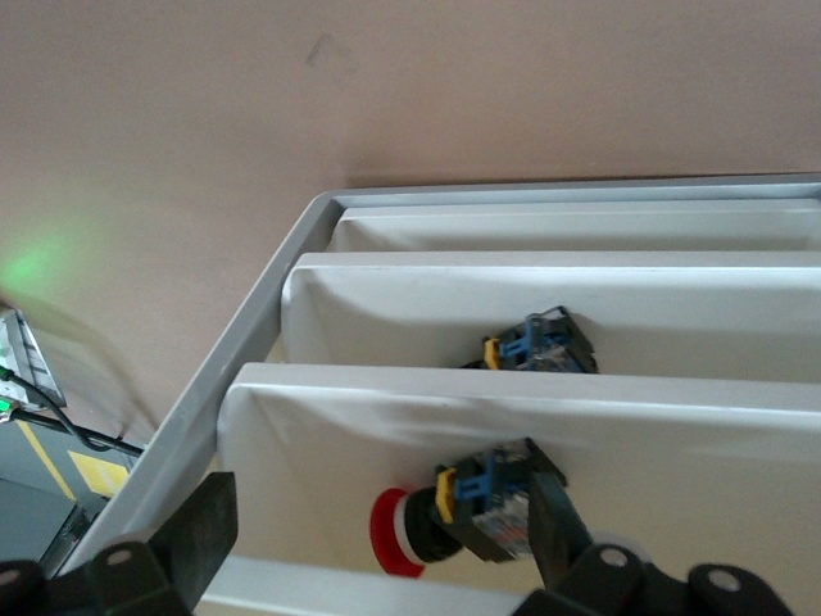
Which way is the white drawer at (321, 425) from the gripper, left or right?
Answer:
Left
how far to the red-capped button at (450, 512) from the fingertips
No need to be exact.
Answer:
3cm
What is the remaining forward travel for the fingers to reach the white drawer at (321, 425)? No need to be exact.
Answer:
3cm
